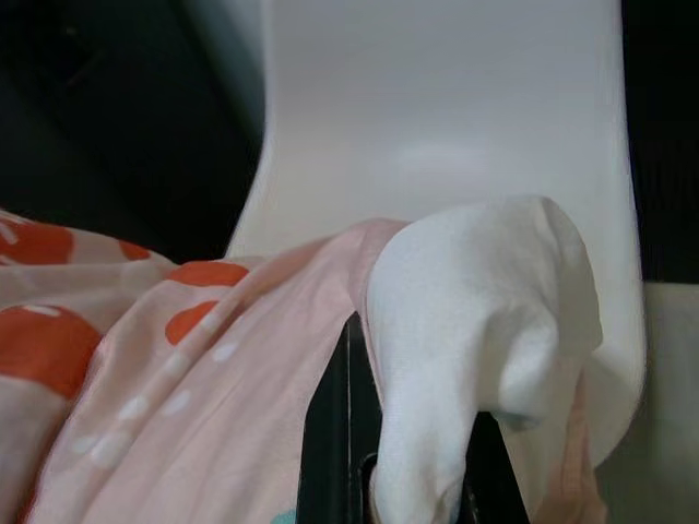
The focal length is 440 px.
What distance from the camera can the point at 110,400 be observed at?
15.9cm

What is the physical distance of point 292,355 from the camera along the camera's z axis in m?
0.127

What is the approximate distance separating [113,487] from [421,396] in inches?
4.29

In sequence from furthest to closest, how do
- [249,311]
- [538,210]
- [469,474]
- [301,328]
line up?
[249,311] → [301,328] → [538,210] → [469,474]

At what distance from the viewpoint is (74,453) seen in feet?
0.465

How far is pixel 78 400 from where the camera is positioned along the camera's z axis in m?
0.164

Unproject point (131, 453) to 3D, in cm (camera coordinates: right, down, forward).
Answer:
(-6.7, 6.0, 13.5)

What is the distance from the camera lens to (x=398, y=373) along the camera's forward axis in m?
0.067

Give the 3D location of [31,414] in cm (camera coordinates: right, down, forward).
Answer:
(-10.9, 5.4, 15.1)

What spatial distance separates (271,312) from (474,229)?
9.6 centimetres

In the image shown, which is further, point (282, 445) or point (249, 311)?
point (249, 311)

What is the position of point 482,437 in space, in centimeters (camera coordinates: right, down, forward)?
(2.0, 2.7, 6.7)

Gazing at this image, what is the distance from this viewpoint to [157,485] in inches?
4.49

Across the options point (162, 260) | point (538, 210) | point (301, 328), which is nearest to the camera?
point (538, 210)

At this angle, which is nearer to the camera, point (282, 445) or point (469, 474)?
point (469, 474)

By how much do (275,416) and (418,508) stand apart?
0.183ft

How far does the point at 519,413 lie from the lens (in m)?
0.072

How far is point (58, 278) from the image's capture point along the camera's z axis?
0.218m

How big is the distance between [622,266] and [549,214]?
0.352 m

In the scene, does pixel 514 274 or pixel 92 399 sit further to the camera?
pixel 92 399

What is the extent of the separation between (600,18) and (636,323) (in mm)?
282

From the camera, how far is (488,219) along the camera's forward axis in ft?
0.295

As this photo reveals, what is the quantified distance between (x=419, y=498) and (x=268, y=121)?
0.563 meters
